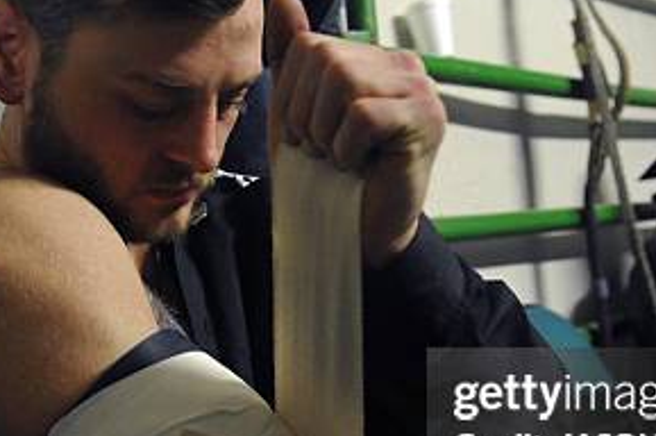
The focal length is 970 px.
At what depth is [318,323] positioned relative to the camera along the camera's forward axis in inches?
25.0

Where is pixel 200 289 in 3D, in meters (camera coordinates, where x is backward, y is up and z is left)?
(-0.84, -0.06, 0.11)

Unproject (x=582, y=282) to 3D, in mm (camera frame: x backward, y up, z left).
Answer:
(-2038, -136, -531)

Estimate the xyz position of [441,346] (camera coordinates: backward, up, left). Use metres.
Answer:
(-0.85, -0.11, -0.10)

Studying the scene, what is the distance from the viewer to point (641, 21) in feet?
8.41

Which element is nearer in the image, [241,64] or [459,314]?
[241,64]

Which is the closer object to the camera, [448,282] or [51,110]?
[51,110]

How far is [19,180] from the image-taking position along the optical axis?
26.2 inches

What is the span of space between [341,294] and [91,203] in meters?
0.20

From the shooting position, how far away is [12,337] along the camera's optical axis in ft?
1.89

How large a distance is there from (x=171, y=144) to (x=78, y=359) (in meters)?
0.20

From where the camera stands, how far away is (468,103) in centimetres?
178

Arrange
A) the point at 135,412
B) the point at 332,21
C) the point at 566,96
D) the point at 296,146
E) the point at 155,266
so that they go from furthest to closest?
the point at 566,96
the point at 332,21
the point at 155,266
the point at 296,146
the point at 135,412

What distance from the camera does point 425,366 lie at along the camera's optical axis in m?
0.85

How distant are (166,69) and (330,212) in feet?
0.53

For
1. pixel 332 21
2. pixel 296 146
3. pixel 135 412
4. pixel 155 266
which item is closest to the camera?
pixel 135 412

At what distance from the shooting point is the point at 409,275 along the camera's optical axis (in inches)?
32.7

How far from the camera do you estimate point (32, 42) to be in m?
0.71

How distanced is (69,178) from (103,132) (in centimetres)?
4

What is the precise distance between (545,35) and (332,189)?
5.09 feet

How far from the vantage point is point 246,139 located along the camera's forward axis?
38.8 inches

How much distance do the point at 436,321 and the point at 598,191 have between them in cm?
149

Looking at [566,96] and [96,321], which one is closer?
[96,321]
